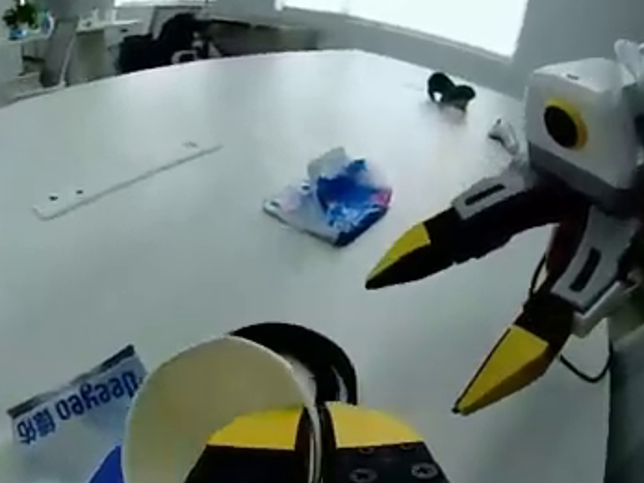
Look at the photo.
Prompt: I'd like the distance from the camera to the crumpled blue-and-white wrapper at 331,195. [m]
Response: 0.440 m

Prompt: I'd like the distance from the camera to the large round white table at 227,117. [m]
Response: 0.685 m

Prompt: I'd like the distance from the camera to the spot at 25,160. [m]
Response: 0.459 m

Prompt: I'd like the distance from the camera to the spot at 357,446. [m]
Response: 0.083 m

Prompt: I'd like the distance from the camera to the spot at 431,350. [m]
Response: 0.299 m

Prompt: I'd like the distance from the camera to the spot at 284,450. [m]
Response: 0.084 m

